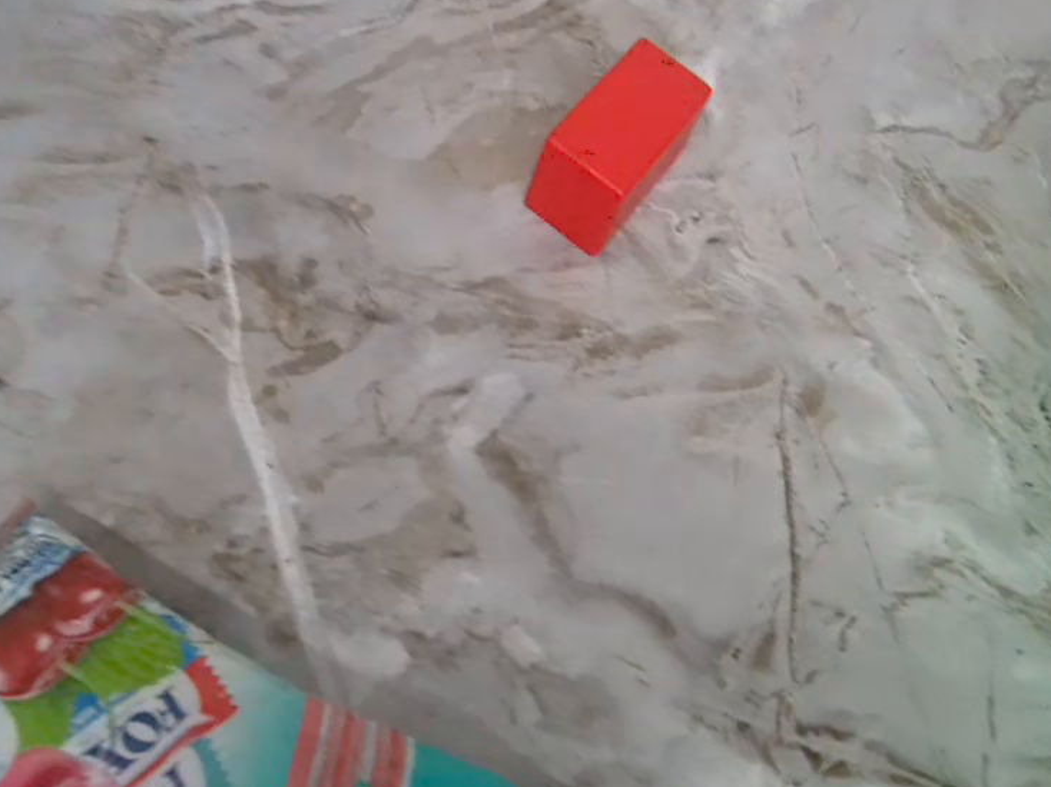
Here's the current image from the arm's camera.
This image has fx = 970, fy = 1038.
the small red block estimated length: 61 millimetres
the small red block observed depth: 278 millimetres
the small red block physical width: 31 millimetres
